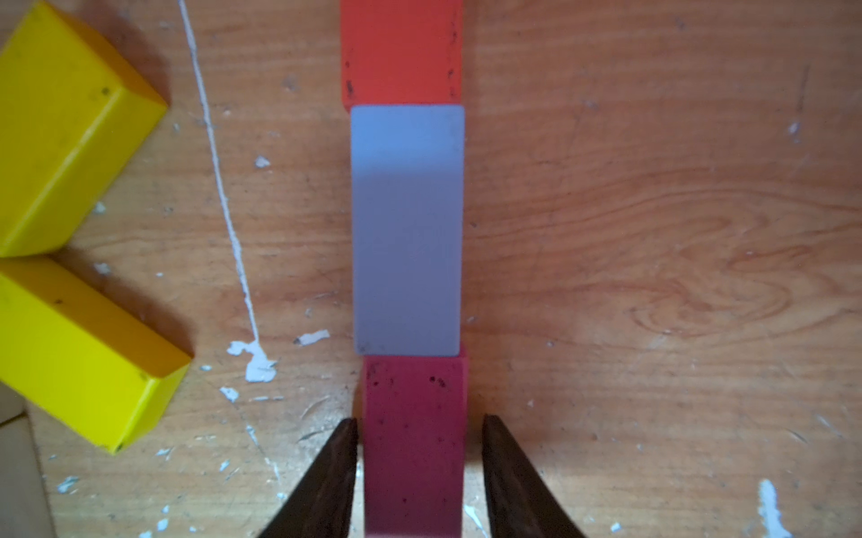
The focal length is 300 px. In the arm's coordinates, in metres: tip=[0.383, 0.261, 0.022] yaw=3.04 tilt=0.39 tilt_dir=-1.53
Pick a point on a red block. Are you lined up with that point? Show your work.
Red block: pixel (401, 50)
Where the gripper would land: (423, 434)
Gap right in the image ≈ -0.005 m
Gap up in the image ≈ 0.101 m
Image right, in the arm's axes = (cos(yaw), sin(yaw)) = (cos(3.04), sin(3.04)) = (-0.995, 0.101)
Image up, in the arm's axes = (-sin(yaw), cos(yaw)) = (-0.101, -0.995)
Move = gap right × image right + gap up × image up = -0.005 × (-0.995, 0.101) + 0.101 × (-0.101, -0.995) = (-0.005, -0.101) m
New position = tip + move = (0.383, 0.261) + (-0.005, -0.101) = (0.378, 0.160) m
Distance to move = √((-0.005)² + (-0.101)²) = 0.101 m
Lined up (within 0.02 m)? 0.101 ≥ 0.02, so no
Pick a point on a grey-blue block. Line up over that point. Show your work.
Grey-blue block: pixel (407, 227)
Where the gripper would land: (423, 434)
Gap right in the image ≈ -0.004 m
Gap up in the image ≈ 0.061 m
Image right, in the arm's axes = (cos(yaw), sin(yaw)) = (cos(3.04), sin(3.04)) = (-0.995, 0.101)
Image up, in the arm's axes = (-sin(yaw), cos(yaw)) = (-0.101, -0.995)
Move = gap right × image right + gap up × image up = -0.004 × (-0.995, 0.101) + 0.061 × (-0.101, -0.995) = (-0.002, -0.061) m
New position = tip + move = (0.383, 0.261) + (-0.002, -0.061) = (0.381, 0.200) m
Distance to move = √((-0.002)² + (-0.061)²) = 0.061 m
Already lined up (within 0.02 m)? 0.061 ≥ 0.02, so no
